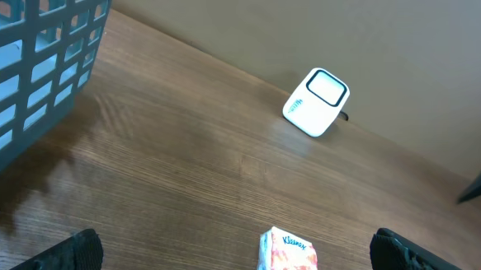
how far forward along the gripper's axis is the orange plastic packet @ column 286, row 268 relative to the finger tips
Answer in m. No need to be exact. 0.10 metres
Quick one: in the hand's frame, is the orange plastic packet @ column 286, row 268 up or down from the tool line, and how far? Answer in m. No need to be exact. down 0.13 metres
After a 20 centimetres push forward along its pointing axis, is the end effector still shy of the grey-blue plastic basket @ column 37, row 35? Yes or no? no
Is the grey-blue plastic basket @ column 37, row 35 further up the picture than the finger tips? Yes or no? yes
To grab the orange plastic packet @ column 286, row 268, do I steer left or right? right
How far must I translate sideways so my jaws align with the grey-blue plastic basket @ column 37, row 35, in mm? left 114 millimetres
